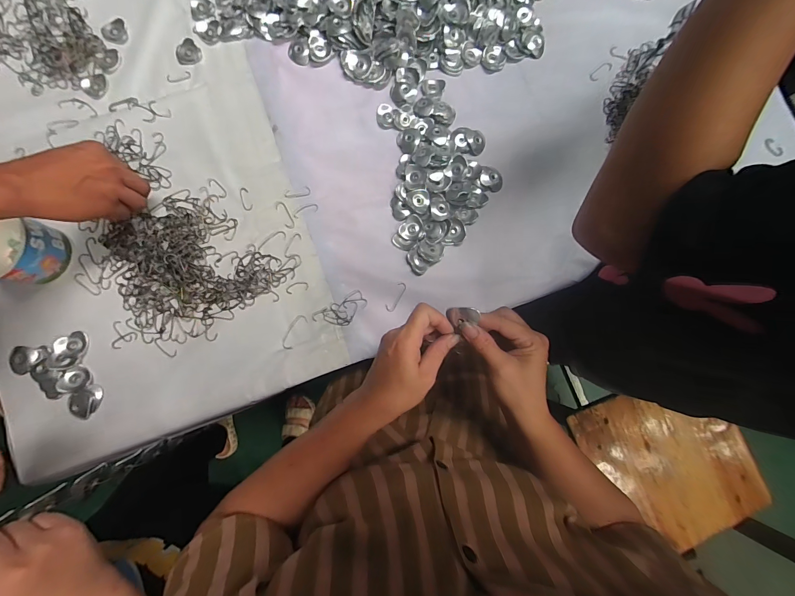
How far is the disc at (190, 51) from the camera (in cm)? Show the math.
Edge pixels: (187, 37), (187, 65)
True size ≈ 4.2 cm
Size in the image = 65 − 37 = 28 px
Focal length ≈ 340 px
Distance from the camera = focal length × true size ÷ size in the image = 340 × 4.2 ÷ 28 = 51.0 cm
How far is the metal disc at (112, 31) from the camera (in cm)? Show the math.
Edge pixels: (100, 31), (127, 31)
True size ≈ 4.0 cm
Size in the image = 127 − 100 = 27 px
Distance from the camera = focal length × true size ÷ size in the image = 340 × 4.0 ÷ 27 = 50.4 cm
